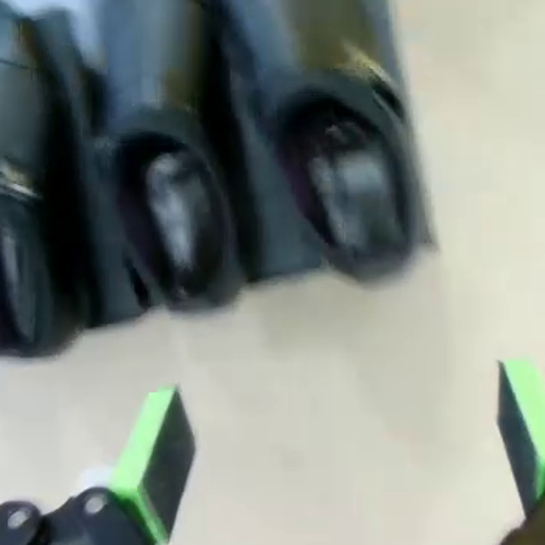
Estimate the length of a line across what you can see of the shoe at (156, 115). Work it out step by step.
Real span ≈ 5.4 cm
Edges: (106, 121), (203, 111)
Span in the image = sqrt((203 - 106)^2 + (121 - 111)^2) = 98 px
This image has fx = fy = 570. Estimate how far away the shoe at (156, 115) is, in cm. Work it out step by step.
Depth = focal length * real span / span in the image = 570 * 5.4 / 98 = 31.4 cm
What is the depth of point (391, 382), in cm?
45.0
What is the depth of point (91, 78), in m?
0.382
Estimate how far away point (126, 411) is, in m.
0.455
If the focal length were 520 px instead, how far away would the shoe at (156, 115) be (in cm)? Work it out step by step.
Depth = focal length * real span / span in the image = 520 * 5.4 / 98 = 28.7 cm
